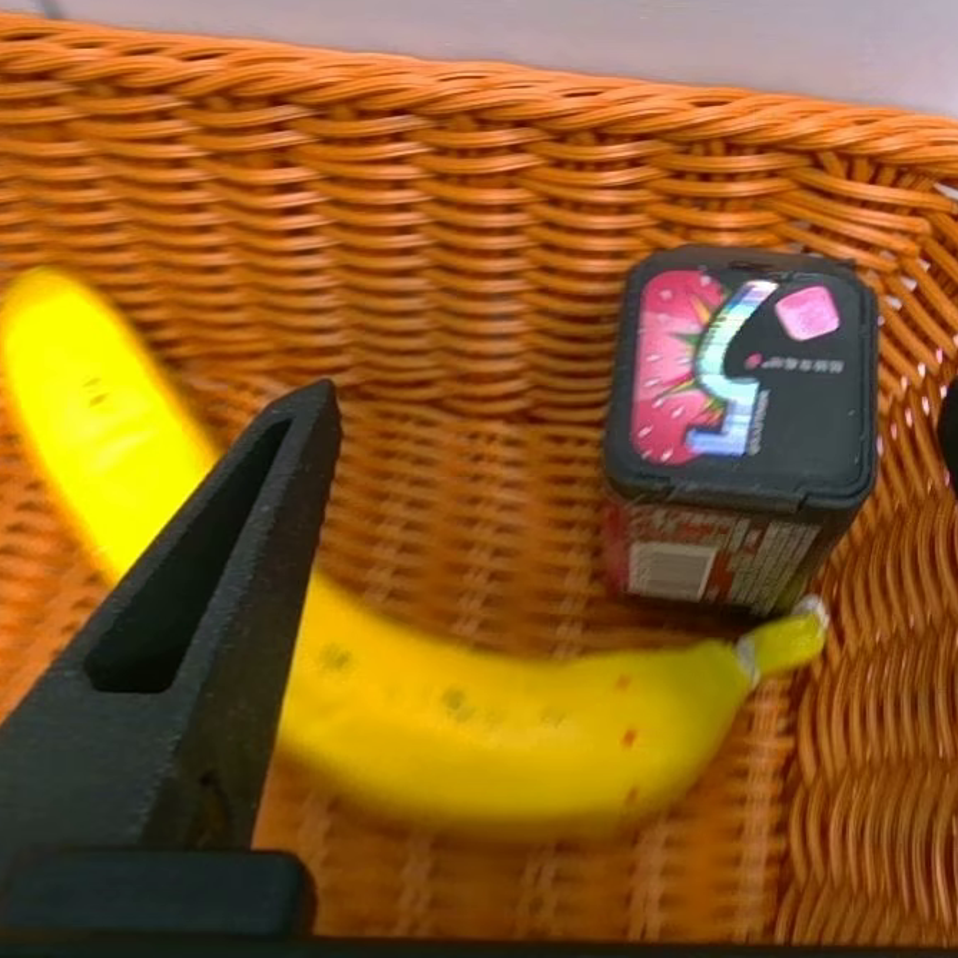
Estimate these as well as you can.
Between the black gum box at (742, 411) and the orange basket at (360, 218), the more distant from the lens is the orange basket.
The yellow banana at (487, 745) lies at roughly 7 inches from the camera.
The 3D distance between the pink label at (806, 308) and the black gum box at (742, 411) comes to 1 inch.
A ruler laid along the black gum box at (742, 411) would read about 3 inches.
